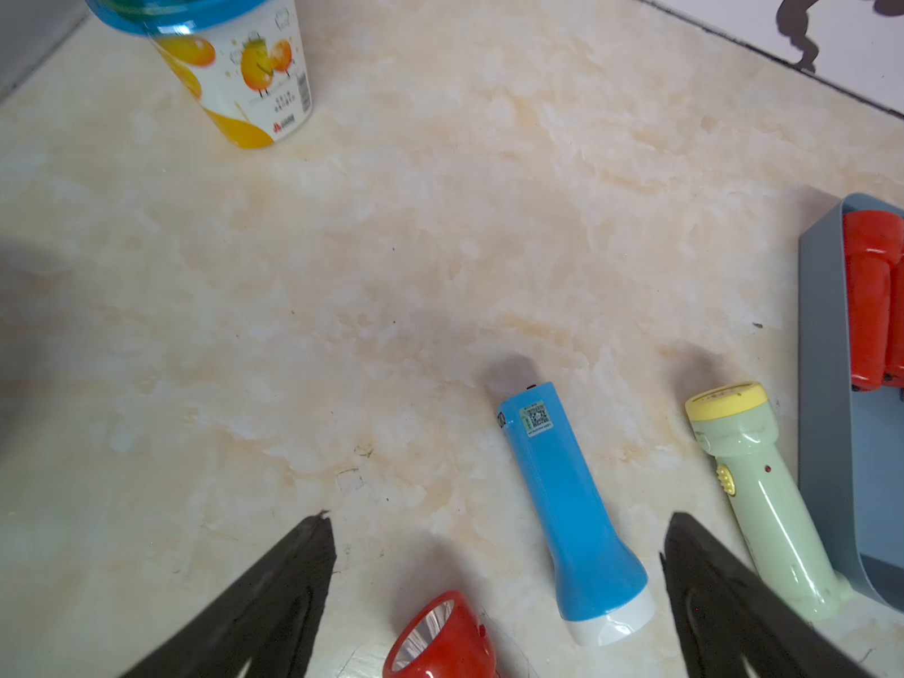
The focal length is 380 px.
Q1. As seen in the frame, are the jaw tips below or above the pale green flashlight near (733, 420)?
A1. Below.

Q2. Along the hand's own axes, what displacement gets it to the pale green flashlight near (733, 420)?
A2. Right 13.9 centimetres, down 5.4 centimetres and forward 10.9 centimetres.

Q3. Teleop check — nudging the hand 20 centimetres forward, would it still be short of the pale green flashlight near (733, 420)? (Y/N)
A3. N.

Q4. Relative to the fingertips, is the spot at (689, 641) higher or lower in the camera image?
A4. Lower.

